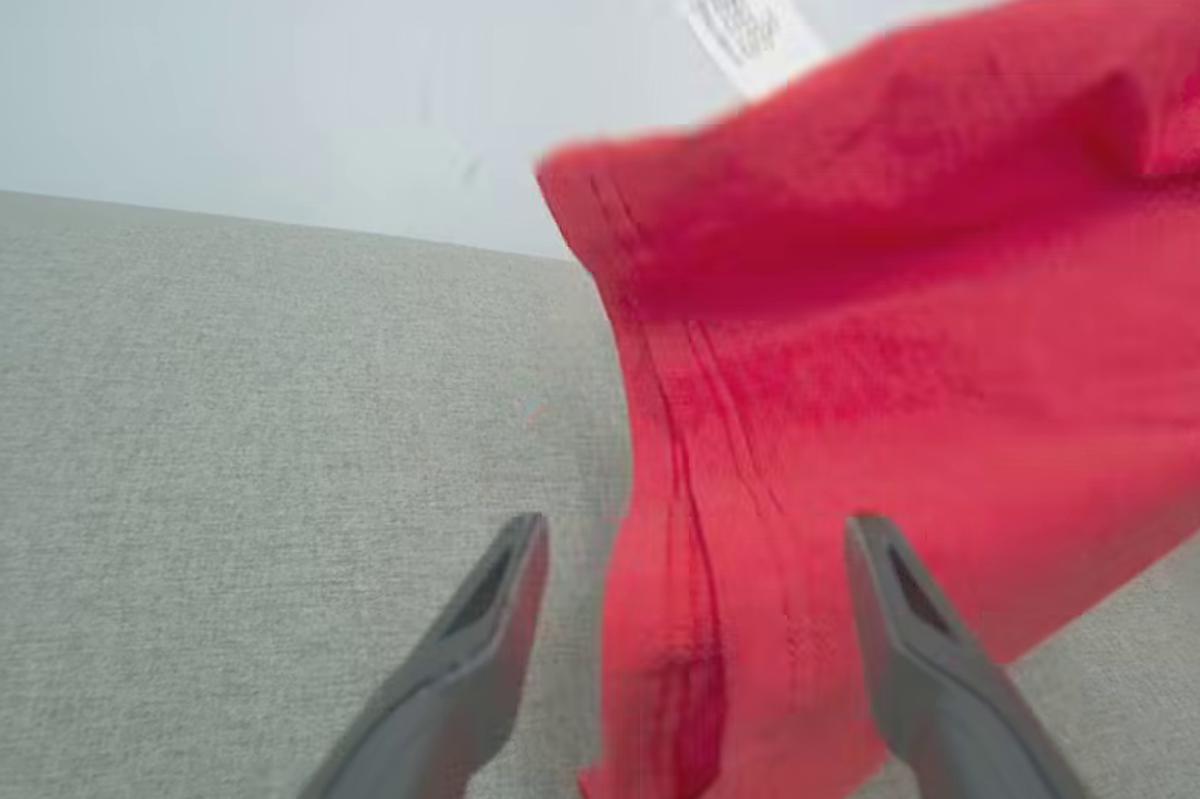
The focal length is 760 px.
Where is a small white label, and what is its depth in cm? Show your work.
Position in the image: (752, 23)
Edges: (708, 57), (792, 0)
Span in the image = √((792 - 708)² + (57 - 0)²) = 102 px
Real span ≈ 6.9 cm
Depth = focal length · real span / span in the image = 760 · 6.9 / 102 = 51.4 cm
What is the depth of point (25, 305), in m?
0.256
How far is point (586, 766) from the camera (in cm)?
18.5
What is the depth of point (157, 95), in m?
0.414
